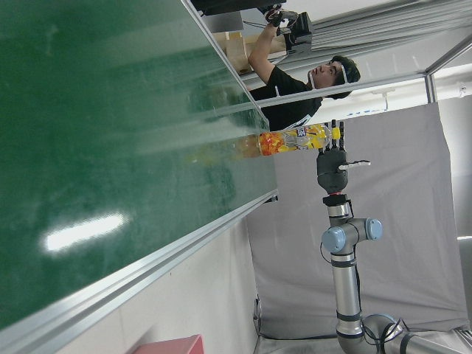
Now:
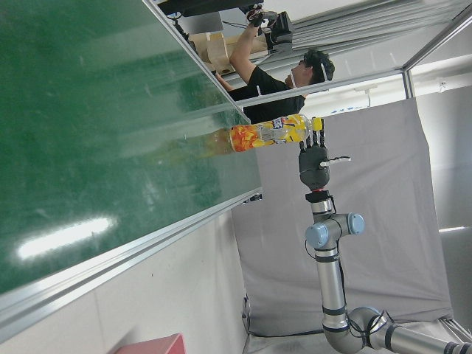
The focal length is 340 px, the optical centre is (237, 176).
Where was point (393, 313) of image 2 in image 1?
[407, 321]
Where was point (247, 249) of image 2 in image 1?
[260, 250]
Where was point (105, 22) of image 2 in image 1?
[146, 19]
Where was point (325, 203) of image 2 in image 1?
[342, 207]
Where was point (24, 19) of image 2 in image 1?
[77, 14]
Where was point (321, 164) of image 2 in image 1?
[339, 168]
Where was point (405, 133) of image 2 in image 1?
[425, 138]
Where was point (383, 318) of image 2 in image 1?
[399, 326]
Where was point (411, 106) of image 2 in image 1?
[432, 111]
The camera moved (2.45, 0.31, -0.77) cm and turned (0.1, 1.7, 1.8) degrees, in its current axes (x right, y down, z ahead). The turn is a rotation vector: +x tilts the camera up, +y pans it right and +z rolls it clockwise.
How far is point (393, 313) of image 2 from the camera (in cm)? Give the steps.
In image 1: (407, 321)
Lens distortion: small
Without the rotation = (407, 321) rotated by (-0.1, -1.7, -1.8) degrees = (399, 314)
Disparity in x = 399 - 393 = 6 px, too small to triangulate
Estimated depth ≈ 155.3 cm
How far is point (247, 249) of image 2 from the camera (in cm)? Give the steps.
In image 1: (260, 250)
Lens distortion: small
Without the rotation = (260, 250) rotated by (-0.1, -1.7, -1.8) degrees = (252, 250)
Disparity in x = 252 - 247 = 5 px, too small to triangulate
Estimated depth ≈ 167.5 cm
